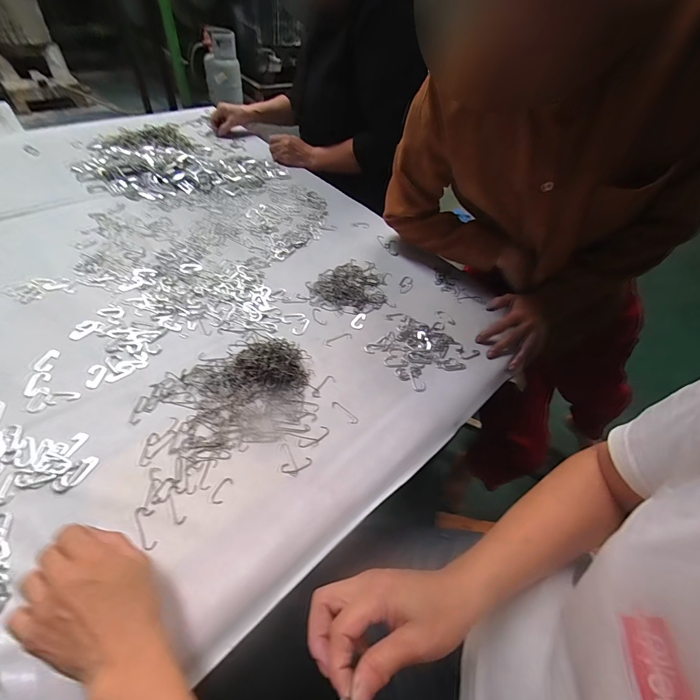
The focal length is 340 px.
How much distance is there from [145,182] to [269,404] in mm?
644

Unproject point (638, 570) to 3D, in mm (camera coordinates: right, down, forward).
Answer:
(173, 132, 206)

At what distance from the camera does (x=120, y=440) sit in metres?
0.411

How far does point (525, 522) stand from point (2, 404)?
0.604 metres

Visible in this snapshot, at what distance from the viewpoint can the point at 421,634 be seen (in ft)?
0.777

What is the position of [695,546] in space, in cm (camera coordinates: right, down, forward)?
(18.6, 10.6, 18.5)

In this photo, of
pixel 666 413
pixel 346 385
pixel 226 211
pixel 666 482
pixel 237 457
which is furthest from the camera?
pixel 226 211

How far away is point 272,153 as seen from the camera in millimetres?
911

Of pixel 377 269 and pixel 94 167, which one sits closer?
pixel 377 269

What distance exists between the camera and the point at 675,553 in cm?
19.3

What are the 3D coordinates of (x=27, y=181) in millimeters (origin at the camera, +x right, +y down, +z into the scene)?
(-700, -367, 748)

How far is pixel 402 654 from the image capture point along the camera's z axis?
232 millimetres

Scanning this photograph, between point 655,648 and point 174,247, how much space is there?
0.764 meters

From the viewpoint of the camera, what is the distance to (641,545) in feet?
0.700

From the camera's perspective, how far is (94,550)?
27.8cm

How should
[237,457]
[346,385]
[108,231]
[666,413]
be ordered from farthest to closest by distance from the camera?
[108,231]
[346,385]
[237,457]
[666,413]

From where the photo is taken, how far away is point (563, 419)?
1300 millimetres

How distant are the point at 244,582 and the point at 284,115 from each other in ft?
3.845

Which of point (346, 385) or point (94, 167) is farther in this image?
point (94, 167)

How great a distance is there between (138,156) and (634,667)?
1066mm

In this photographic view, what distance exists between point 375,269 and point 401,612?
542mm

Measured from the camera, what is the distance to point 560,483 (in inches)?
13.12

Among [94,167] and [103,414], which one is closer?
[103,414]
